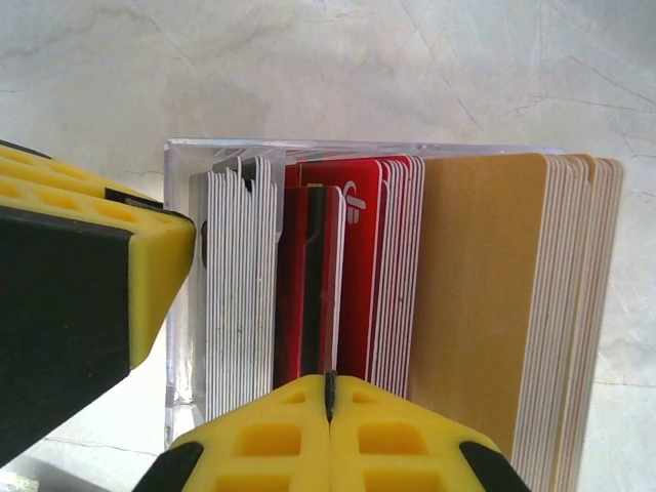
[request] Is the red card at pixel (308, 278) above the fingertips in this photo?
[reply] yes
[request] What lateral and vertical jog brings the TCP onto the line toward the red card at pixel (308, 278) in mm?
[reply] left: 5, up: 22
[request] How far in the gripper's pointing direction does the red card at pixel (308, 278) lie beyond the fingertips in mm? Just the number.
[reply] 18
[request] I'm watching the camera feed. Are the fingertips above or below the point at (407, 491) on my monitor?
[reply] above
